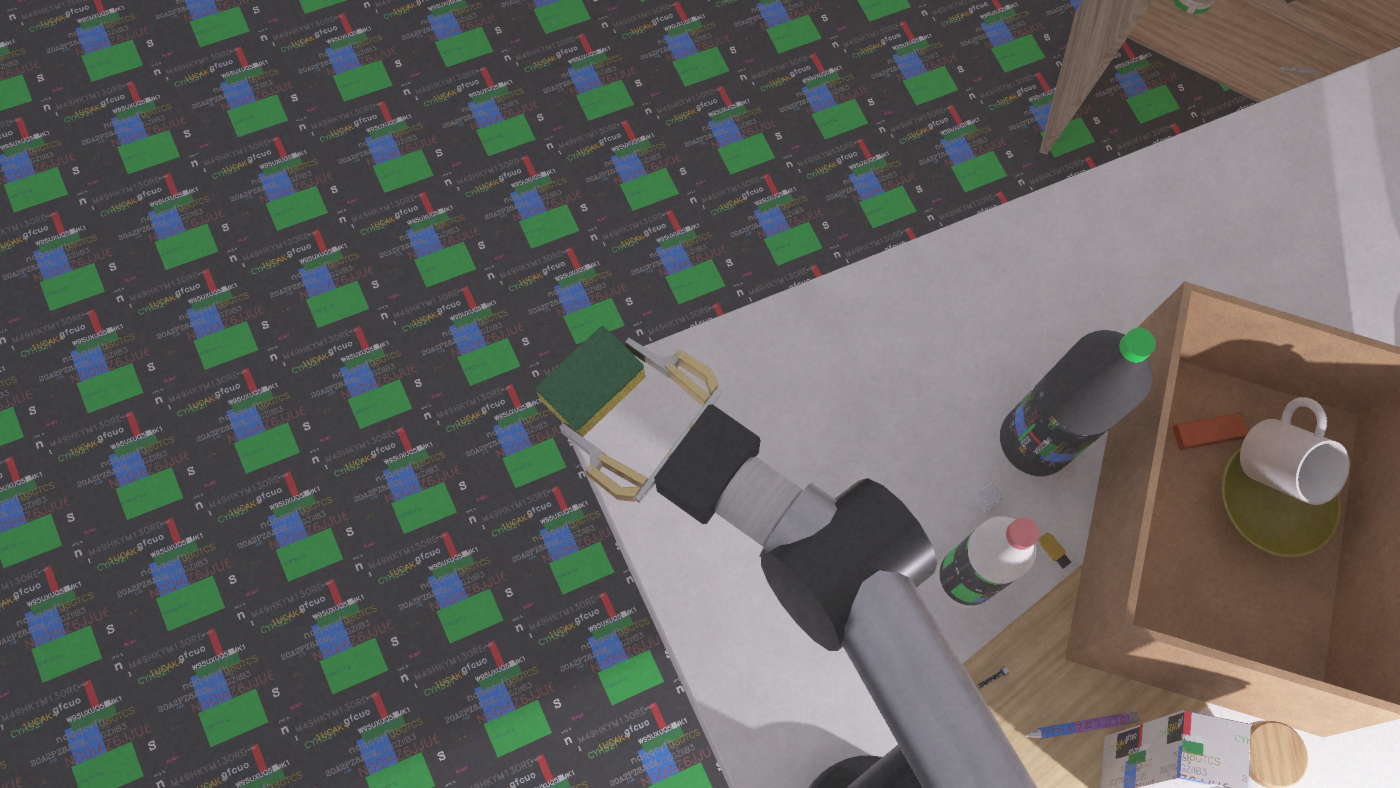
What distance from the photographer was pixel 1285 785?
1.507 meters

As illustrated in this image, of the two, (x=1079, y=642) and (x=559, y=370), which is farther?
(x=1079, y=642)

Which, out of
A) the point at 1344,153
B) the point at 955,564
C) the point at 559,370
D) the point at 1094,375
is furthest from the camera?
the point at 1344,153

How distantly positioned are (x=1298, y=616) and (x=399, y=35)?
5.756ft

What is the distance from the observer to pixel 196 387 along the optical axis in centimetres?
240.2

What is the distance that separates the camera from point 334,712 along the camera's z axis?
226.1 cm

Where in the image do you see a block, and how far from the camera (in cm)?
[1210,431], 177.0 cm

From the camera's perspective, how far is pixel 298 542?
233.9 centimetres

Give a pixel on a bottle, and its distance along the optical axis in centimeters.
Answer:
(987, 561), 154.1 centimeters

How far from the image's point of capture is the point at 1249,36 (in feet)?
9.355

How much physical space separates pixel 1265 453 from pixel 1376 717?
11.94 inches

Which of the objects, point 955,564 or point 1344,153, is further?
point 1344,153

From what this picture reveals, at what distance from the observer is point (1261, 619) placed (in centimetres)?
171.6

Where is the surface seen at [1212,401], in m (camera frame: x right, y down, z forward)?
(0.606, 0.009, 1.800)

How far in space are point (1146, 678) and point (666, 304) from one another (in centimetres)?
113.5

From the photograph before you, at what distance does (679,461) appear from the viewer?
54.55 inches

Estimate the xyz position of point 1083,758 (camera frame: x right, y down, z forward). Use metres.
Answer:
(0.414, 0.393, 1.643)

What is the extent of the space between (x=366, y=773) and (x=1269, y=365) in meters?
1.377

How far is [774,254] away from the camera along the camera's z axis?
102.24 inches
